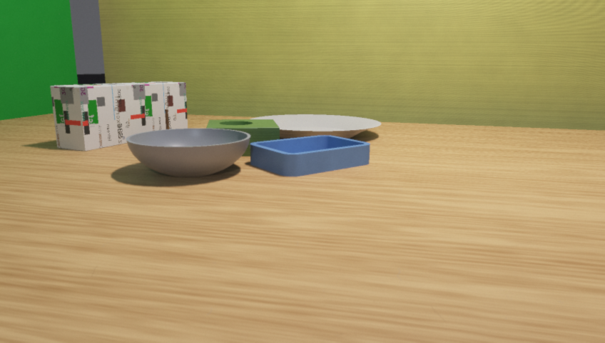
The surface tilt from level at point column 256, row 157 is 90°.
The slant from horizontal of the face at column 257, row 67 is 90°.
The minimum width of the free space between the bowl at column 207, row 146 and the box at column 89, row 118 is 123 mm.
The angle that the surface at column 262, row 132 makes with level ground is 90°.
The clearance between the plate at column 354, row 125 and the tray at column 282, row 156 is 51 mm.
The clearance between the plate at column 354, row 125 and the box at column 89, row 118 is 100 mm.
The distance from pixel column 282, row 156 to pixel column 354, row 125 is 337 mm.
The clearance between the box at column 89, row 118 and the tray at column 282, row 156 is 218 mm.
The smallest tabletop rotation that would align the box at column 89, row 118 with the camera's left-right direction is 66°.
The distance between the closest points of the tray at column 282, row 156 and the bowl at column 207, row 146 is 9 mm.
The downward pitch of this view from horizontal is 13°.
